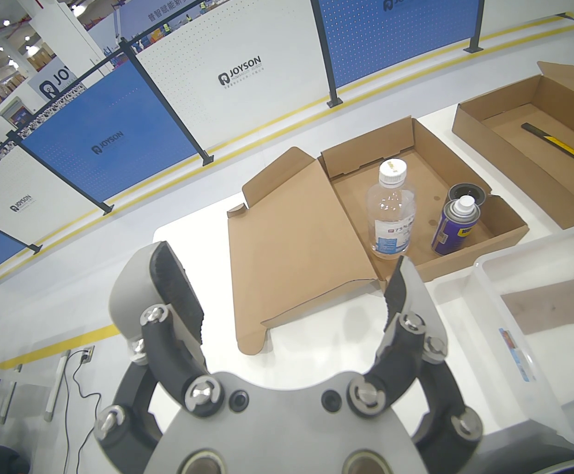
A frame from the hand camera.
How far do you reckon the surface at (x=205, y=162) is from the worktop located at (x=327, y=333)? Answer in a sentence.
The estimated distance from the worktop located at (x=327, y=333) to the surface at (x=205, y=162) is 2.46 m.

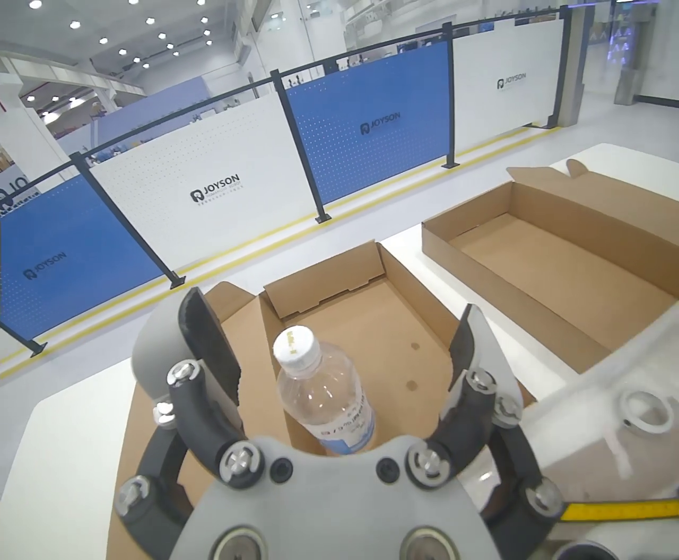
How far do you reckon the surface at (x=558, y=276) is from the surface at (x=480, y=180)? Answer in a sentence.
The estimated distance from the surface at (x=480, y=180) to the surface at (x=558, y=276) is 2.26 m.

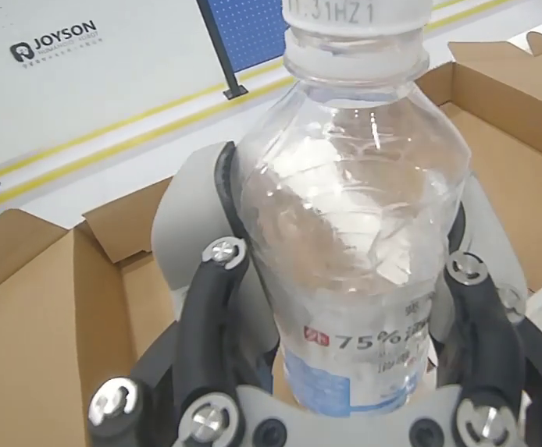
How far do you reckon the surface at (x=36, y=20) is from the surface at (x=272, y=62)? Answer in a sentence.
The estimated distance from the surface at (x=272, y=62) to the surface at (x=36, y=20) is 1.26 m.

